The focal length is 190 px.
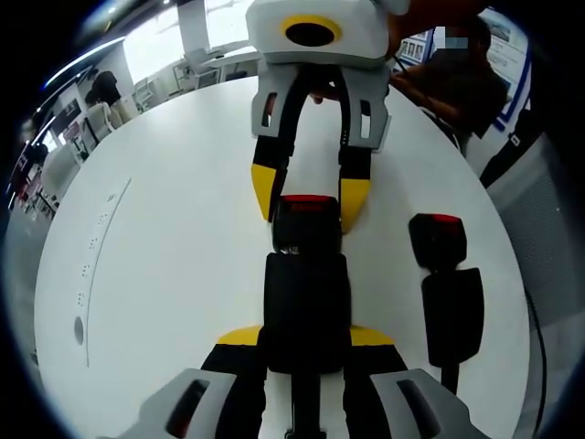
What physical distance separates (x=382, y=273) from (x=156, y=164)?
33.4 cm

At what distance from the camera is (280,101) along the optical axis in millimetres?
112

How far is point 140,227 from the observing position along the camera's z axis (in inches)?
6.62

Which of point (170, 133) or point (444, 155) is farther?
point (170, 133)

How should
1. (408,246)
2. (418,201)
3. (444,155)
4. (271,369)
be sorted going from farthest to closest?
(444,155)
(418,201)
(408,246)
(271,369)

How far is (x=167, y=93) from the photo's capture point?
2.504 metres

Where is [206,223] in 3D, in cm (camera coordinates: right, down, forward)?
(-9.0, -1.0, 16.7)

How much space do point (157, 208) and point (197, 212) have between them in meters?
0.065

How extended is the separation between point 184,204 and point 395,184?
23.1 centimetres

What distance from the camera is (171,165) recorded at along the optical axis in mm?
218

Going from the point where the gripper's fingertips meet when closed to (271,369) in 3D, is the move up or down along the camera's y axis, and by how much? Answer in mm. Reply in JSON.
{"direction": "down", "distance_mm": 18}

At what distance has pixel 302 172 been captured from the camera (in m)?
0.196

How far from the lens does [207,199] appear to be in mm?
182

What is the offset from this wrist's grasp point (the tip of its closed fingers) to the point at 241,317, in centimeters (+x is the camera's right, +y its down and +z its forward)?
(-4.7, 0.2, 1.2)

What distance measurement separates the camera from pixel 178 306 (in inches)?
5.07

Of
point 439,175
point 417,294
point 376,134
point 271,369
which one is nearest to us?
point 271,369

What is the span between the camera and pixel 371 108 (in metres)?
0.103

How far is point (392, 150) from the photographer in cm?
22.0

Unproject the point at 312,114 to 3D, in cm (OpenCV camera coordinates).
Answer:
(1.7, -19.1, 26.6)

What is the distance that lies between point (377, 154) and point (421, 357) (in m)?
0.223

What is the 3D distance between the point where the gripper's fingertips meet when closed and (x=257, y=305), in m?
0.040

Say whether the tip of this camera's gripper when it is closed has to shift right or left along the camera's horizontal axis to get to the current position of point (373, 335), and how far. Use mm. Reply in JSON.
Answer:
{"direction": "right", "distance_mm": 34}

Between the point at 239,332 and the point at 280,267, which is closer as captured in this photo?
the point at 239,332

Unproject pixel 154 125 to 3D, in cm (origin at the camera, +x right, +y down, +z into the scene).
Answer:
(-36.5, -26.9, 31.7)

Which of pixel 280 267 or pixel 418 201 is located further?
pixel 418 201

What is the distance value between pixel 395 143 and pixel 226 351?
295 mm

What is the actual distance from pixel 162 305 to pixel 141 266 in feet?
0.175
